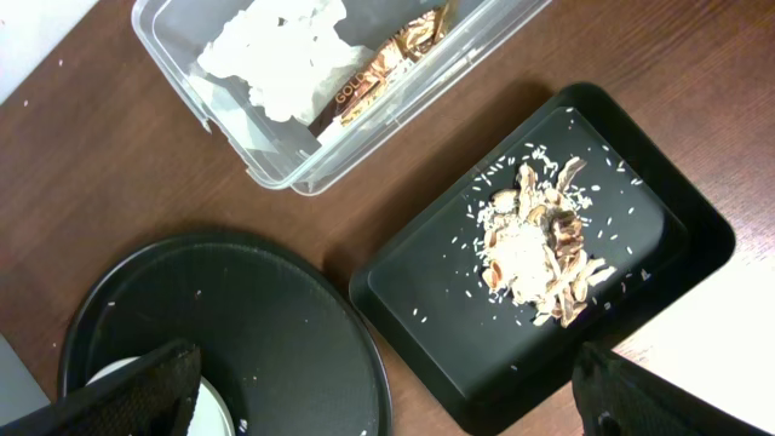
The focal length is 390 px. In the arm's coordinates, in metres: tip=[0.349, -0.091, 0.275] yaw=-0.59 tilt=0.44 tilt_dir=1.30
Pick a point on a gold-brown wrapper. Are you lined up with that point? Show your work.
Gold-brown wrapper: pixel (418, 36)
Spot straight below the gripper: (428, 249)
Offset right in the image ≈ -0.009 m
Offset up in the image ≈ 0.186 m
Image right, in the arm's axes = (cos(yaw), sin(yaw)) = (cos(-0.59), sin(-0.59)) = (0.831, -0.556)
Image up, in the arm's axes = (-sin(yaw), cos(yaw)) = (0.556, 0.831)
Move = offset right × image right + offset up × image up = -0.009 × (0.831, -0.556) + 0.186 × (0.556, 0.831) = (0.096, 0.160) m
Goal = tip + move = (0.349, -0.091) + (0.096, 0.160) = (0.445, 0.069) m
Distance to move = √(0.096² + 0.160²) = 0.187 m
Lined up (within 0.02 m)? 0.187 ≥ 0.02, so no
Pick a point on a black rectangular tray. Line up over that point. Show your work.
Black rectangular tray: pixel (491, 362)
Spot straight below the gripper: (428, 249)
Offset right in the image ≈ 0.059 m
Offset up in the image ≈ -0.106 m
Image right, in the arm's axes = (cos(yaw), sin(yaw)) = (cos(-0.59), sin(-0.59)) = (0.831, -0.556)
Image up, in the arm's axes = (-sin(yaw), cos(yaw)) = (0.556, 0.831)
Move = offset right × image right + offset up × image up = 0.059 × (0.831, -0.556) + (-0.106) × (0.556, 0.831) = (-0.010, -0.121) m
Goal = tip + move = (0.349, -0.091) + (-0.010, -0.121) = (0.339, -0.212) m
Distance to move = √((-0.010)² + (-0.121)²) = 0.121 m
Lined up before moving (within 0.02 m)? 0.121 ≥ 0.02, so no
